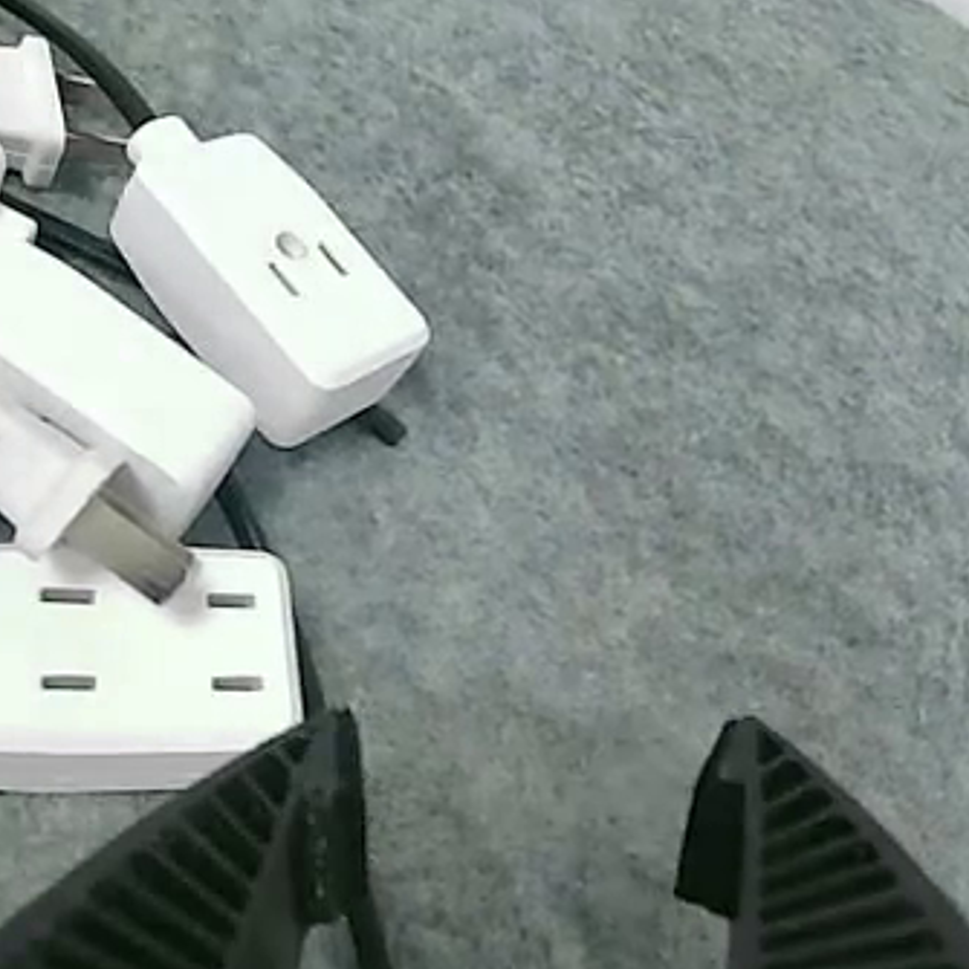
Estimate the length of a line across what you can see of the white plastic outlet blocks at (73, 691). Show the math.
Physical size ≈ 3.0 cm
Endpoints: (73, 553), (73, 791)
Size in pixels = 791 − 553 = 238 px
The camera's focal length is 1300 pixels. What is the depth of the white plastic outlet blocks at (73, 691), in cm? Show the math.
Depth = focal length × physical size ÷ size in pixels = 1300 × 3.0 ÷ 238 = 16.4 cm
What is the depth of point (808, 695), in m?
0.236
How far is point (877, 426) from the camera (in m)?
0.277
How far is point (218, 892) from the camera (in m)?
0.099
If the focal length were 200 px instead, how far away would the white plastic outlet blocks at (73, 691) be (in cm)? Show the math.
Depth = focal length × physical size ÷ size in pixels = 200 × 3.0 ÷ 238 = 2.5 cm
